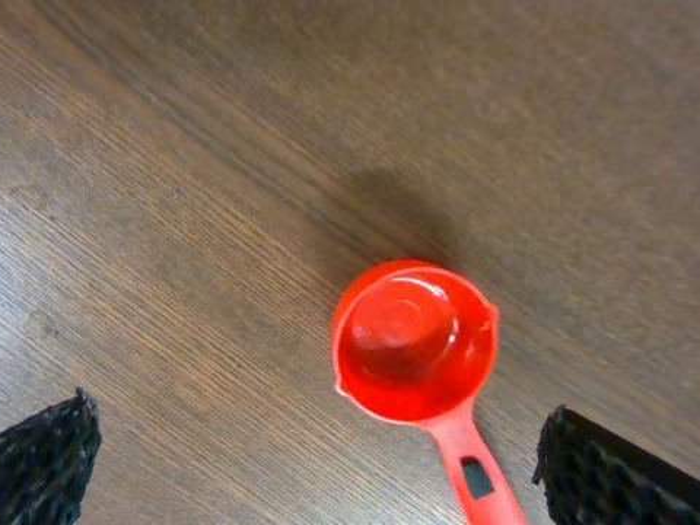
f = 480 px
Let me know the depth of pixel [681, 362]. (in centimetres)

20.8

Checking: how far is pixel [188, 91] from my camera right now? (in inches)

7.3

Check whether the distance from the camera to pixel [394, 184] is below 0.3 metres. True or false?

true

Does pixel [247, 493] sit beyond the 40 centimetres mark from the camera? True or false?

false

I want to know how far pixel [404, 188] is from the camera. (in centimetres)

19.4

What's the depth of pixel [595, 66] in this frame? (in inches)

7.8

